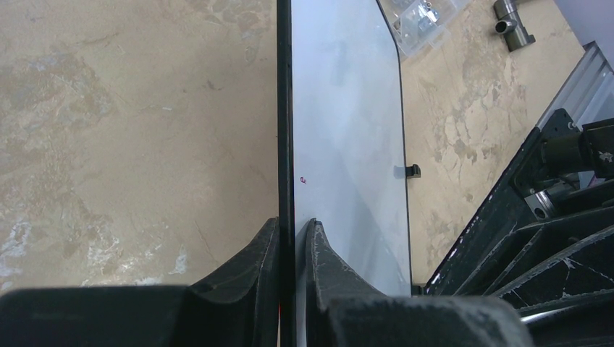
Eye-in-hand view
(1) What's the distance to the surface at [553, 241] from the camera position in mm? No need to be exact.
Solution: approximately 138 mm
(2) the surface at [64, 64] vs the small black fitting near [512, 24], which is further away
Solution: the small black fitting near [512, 24]
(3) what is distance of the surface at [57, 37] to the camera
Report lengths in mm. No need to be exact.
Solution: approximately 294 mm
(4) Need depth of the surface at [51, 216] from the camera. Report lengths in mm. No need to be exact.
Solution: approximately 276 mm
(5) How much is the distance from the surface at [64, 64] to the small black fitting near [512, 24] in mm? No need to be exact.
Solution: approximately 618 mm
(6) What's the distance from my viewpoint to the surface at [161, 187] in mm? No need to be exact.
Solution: approximately 312 mm
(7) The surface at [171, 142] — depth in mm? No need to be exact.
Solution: approximately 320 mm
